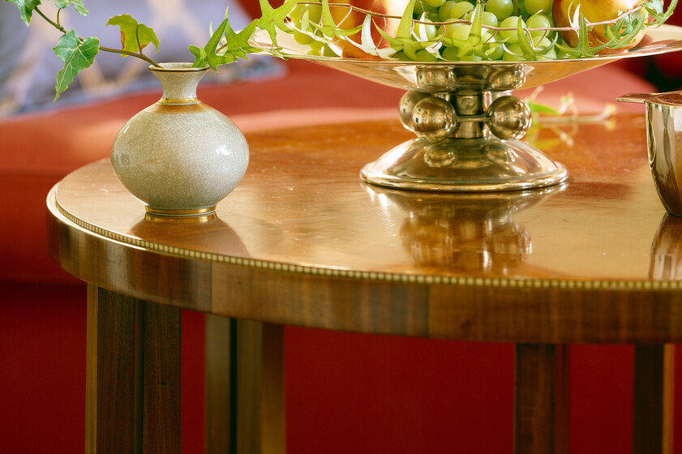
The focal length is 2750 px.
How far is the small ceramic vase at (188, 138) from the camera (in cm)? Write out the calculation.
Edges: (179, 62), (179, 215)
Actual size ~ 11.3 cm
Size in pixels = 215 - 62 = 153 px
Distance from the camera = focal length * actual size / size in pixels = 2750 * 11.3 / 153 = 203.1 cm
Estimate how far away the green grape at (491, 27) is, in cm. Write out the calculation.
Edges: (488, 11), (488, 41)
Actual size ~ 2.3 cm
Size in pixels = 41 - 11 = 30 px
Distance from the camera = focal length * actual size / size in pixels = 2750 * 2.3 / 30 = 210.8 cm
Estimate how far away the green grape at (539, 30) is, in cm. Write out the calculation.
Edges: (538, 13), (538, 46)
Actual size ~ 2.6 cm
Size in pixels = 46 - 13 = 33 px
Distance from the camera = focal length * actual size / size in pixels = 2750 * 2.6 / 33 = 216.7 cm
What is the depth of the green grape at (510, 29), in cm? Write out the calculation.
Edges: (512, 15), (512, 43)
Actual size ~ 2.1 cm
Size in pixels = 43 - 15 = 28 px
Distance from the camera = focal length * actual size / size in pixels = 2750 * 2.1 / 28 = 206.2 cm
